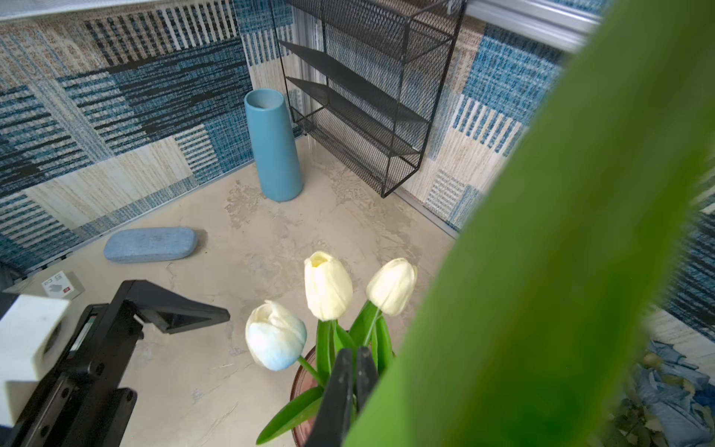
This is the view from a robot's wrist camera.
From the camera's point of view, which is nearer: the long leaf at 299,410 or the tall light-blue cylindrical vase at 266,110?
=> The long leaf.
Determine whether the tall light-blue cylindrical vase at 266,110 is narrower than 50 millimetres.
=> Nope.
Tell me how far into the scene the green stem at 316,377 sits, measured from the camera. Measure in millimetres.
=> Estimated at 208 millimetres.
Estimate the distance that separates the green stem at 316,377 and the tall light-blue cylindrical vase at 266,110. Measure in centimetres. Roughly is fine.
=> Roughly 40 centimetres in a straight line.
